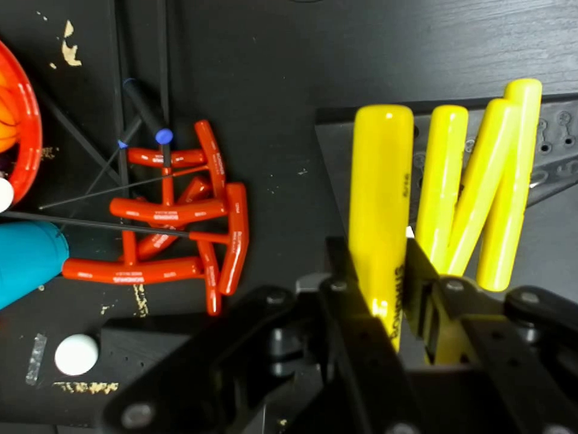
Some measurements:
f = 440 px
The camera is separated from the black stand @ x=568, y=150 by 30.6 centimetres.
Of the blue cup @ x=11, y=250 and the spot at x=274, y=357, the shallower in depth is the spot at x=274, y=357.
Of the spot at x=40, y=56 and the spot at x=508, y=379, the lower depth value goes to the spot at x=508, y=379.
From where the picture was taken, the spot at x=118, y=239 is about 43.6 centimetres away.
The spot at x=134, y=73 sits 39.7 centimetres from the camera.
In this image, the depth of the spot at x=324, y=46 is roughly 35.1 centimetres.
